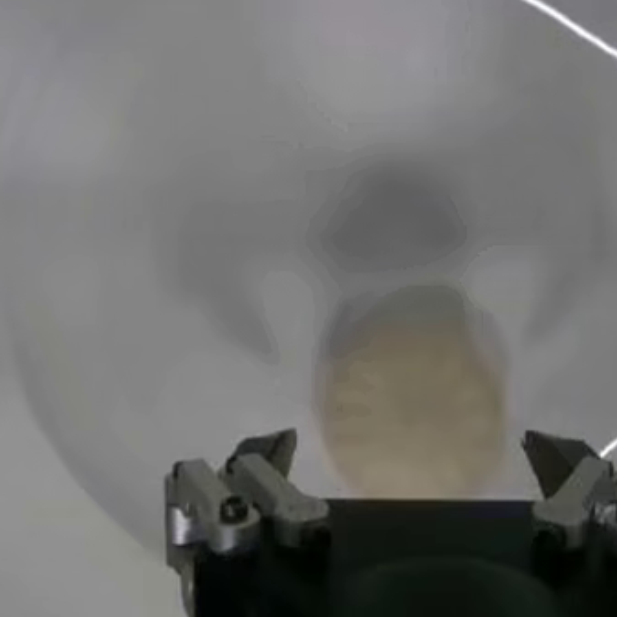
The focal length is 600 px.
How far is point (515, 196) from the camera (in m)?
0.289
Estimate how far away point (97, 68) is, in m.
0.257
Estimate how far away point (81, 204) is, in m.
0.262
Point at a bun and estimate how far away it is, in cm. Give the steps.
Pixel: (412, 389)
Edge pixels: (315, 390), (504, 390)
Size in pixels = 504 - 315 = 189 px
Physical size: about 9.0 cm
Distance from the camera = focal length * physical size / size in pixels = 600 * 9.0 / 189 = 28.6 cm
